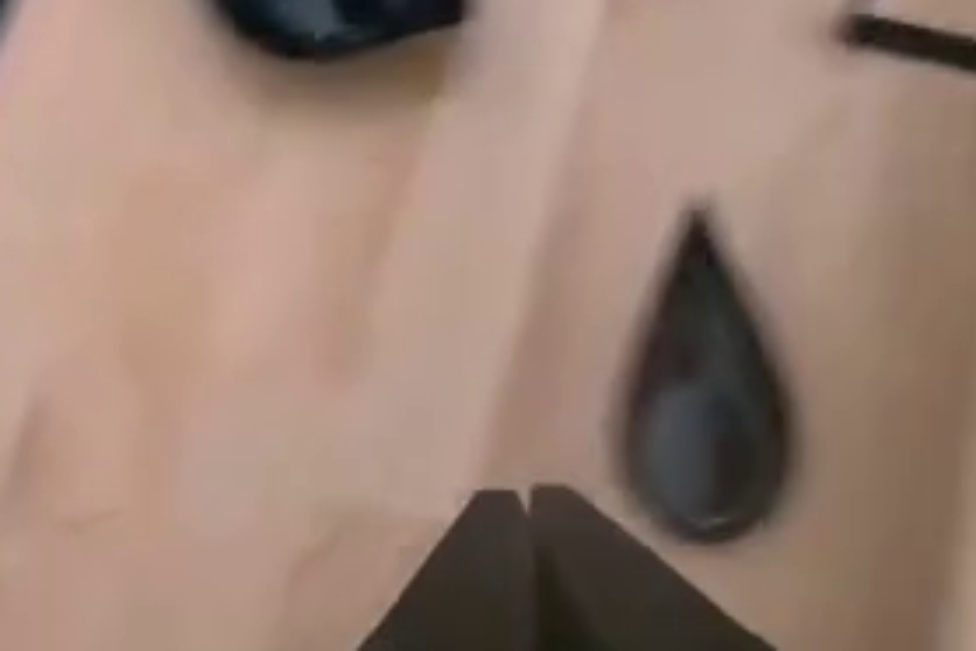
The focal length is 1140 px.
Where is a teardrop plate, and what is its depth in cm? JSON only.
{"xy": [708, 411], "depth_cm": 32.7}
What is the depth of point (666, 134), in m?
0.358
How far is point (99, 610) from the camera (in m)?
0.326
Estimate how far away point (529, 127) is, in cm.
36.1
